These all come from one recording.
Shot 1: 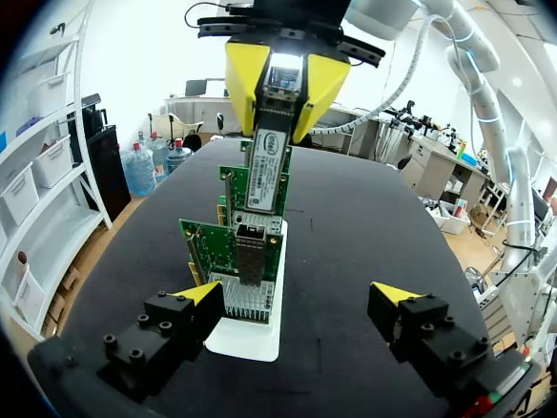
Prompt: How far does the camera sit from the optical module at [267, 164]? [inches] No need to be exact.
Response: 3

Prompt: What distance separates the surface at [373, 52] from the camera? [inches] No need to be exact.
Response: 4

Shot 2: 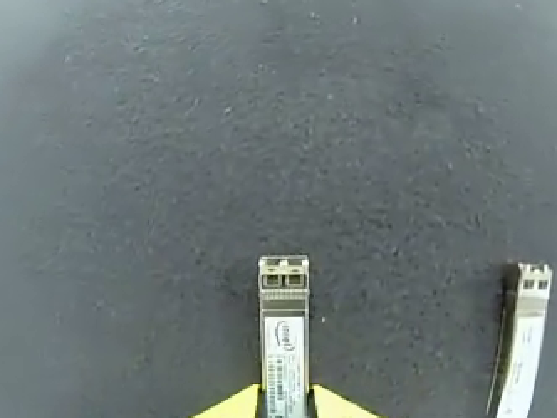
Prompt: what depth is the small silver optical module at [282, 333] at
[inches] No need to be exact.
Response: 4

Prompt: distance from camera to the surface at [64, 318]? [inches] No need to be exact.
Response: 4

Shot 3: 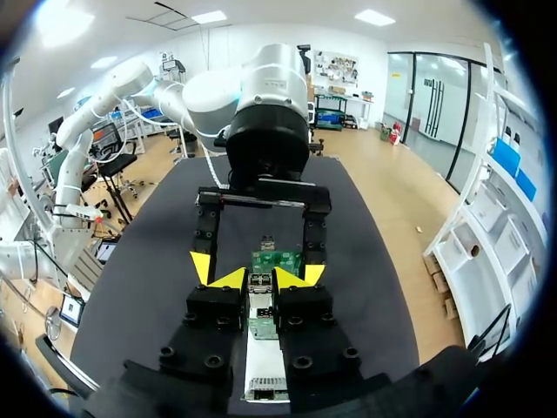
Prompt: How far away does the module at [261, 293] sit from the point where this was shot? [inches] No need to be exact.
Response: 4

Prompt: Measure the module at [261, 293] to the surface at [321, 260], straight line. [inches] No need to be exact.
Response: 3

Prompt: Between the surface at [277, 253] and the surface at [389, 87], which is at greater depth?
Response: surface at [389, 87]

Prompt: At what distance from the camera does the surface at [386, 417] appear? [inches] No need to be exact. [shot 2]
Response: 4

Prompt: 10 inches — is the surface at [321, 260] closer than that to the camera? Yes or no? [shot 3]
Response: Yes

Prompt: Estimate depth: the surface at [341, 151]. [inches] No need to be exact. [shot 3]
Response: 100

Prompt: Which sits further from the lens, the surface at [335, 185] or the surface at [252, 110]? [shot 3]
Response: surface at [335, 185]

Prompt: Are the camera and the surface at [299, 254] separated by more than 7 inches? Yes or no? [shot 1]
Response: Yes

